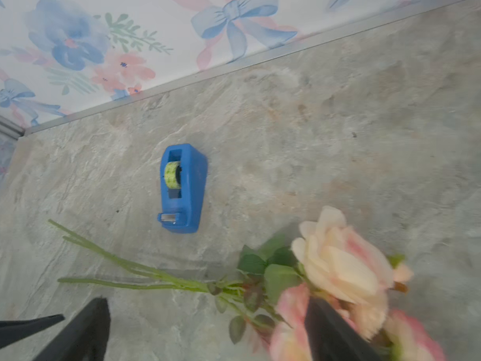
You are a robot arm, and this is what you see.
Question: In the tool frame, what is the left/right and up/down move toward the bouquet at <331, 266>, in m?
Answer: 0.097 metres to the right, then 0.081 metres down

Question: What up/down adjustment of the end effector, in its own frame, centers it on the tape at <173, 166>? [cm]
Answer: 8.7 centimetres down

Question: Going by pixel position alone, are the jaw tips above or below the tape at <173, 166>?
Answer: below

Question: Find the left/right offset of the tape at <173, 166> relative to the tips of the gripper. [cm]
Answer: 5.7 centimetres to the left

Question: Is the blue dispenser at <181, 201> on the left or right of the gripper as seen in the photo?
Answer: left

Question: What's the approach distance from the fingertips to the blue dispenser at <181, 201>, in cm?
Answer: 25.5 centimetres

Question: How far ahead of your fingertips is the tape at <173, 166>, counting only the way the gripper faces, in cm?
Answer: 27.1 centimetres

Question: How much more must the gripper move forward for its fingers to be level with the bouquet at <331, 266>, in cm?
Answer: 9.6 centimetres

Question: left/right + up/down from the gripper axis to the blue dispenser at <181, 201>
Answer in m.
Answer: 0.046 metres to the left, then 0.131 metres down

